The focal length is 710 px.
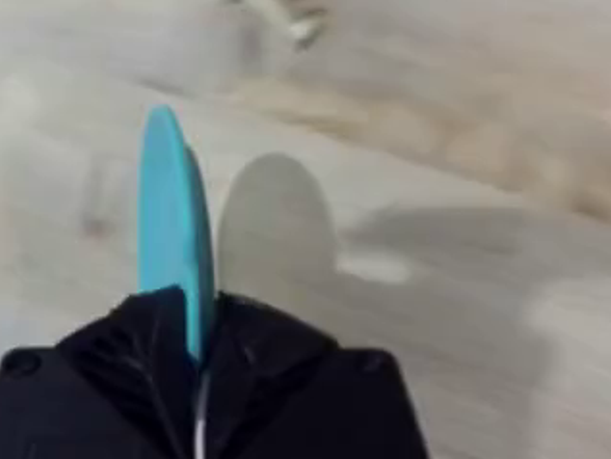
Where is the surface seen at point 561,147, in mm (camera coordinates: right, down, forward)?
(124, -40, 374)

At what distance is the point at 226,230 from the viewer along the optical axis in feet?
1.249

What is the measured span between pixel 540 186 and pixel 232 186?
0.154m

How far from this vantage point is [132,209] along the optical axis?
0.383 m

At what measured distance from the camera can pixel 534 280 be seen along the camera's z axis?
0.373 metres

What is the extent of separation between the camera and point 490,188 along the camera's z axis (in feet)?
1.231

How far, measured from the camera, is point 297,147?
38.0cm

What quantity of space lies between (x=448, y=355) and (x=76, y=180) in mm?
221

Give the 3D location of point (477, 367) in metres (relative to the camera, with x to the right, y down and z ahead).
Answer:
(0.085, 0.070, 0.373)

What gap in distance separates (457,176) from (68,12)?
0.759ft

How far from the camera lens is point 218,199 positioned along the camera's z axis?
381 millimetres

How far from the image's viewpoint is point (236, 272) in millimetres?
379

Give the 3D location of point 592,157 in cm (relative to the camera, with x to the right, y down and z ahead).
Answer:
(13.8, -3.5, 37.4)

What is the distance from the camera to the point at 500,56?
0.377 m

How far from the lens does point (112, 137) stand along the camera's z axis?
1.264 ft

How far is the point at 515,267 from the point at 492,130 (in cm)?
7.0

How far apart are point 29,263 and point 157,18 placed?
155 mm

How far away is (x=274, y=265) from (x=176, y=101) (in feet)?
0.344
